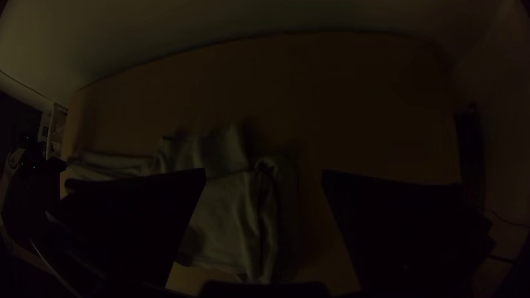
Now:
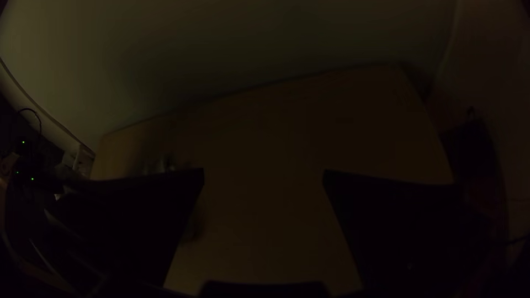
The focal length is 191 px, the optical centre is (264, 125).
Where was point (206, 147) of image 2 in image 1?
[176, 114]
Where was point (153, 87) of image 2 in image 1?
[116, 36]
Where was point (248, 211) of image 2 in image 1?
[228, 209]
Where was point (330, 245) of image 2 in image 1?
[323, 259]
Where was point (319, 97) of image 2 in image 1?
[333, 63]
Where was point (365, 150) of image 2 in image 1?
[382, 149]
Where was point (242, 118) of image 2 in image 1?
[225, 78]
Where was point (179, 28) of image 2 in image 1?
out of view
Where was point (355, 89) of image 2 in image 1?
[380, 61]
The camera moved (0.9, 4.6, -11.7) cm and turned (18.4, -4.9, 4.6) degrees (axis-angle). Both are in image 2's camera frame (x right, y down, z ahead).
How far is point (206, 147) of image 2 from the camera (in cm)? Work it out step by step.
Same point in image 1: (176, 114)
Lens distortion: too large to triangulate
Depth ≈ 44.1 cm
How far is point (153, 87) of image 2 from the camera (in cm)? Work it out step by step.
Same point in image 1: (116, 36)
Lens distortion: too large to triangulate
Depth ≈ 49.9 cm
